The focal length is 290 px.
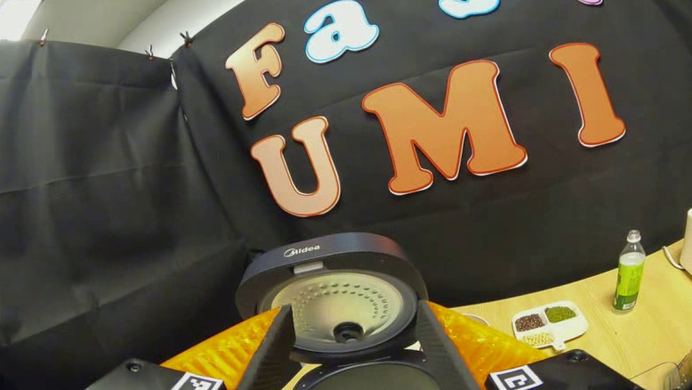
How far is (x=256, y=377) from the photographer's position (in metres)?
0.078

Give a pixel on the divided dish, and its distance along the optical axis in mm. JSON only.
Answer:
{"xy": [548, 324], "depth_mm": 437}

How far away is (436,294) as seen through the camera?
2.424ft

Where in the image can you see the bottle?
(630, 272)

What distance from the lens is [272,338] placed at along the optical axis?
0.361 feet

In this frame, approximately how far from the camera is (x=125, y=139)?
72.0cm

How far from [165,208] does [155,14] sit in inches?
58.15

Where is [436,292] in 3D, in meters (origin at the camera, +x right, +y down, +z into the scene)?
(0.256, 0.316, 0.737)

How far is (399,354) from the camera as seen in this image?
0.369 metres

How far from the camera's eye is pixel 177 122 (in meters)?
0.963

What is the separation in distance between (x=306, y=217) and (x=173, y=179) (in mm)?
498

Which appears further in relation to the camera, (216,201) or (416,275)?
(216,201)

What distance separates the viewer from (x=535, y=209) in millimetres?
586

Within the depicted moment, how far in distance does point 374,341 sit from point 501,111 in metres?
0.596

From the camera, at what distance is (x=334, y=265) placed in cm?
28.1

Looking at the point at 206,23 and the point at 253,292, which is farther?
the point at 206,23

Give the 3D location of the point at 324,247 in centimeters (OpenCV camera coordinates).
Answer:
(-2.2, 6.1, 28.2)

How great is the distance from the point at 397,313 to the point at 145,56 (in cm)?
137.4

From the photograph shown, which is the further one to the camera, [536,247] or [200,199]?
[200,199]
